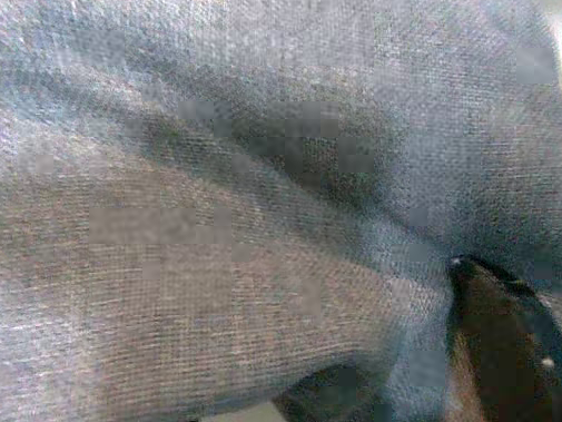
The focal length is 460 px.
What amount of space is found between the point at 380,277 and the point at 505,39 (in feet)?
0.185

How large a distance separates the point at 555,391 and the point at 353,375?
0.042 m

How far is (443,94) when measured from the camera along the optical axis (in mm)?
87

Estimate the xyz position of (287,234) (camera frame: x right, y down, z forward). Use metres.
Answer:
(0.001, 0.004, 0.085)

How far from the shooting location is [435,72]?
8.6 cm

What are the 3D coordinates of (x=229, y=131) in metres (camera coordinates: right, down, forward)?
(-0.009, -0.014, 0.082)

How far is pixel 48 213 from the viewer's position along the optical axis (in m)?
0.069

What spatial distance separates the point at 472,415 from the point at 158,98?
8.5 cm

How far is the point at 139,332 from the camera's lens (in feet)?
0.207

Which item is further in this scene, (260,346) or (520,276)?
(520,276)

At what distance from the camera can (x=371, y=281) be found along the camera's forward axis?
9.2 cm

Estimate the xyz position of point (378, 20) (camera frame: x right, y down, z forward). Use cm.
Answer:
(1.8, -3.5, 8.5)

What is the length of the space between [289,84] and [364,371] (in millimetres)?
60

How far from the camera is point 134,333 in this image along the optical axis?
0.063m

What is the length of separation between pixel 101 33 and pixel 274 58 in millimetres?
28

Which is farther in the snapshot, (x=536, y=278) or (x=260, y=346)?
(x=536, y=278)

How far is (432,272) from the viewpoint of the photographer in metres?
0.100

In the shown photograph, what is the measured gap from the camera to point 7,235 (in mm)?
66

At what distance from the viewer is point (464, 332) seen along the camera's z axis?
97 millimetres

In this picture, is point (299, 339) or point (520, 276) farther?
point (520, 276)

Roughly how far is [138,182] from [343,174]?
0.037 meters
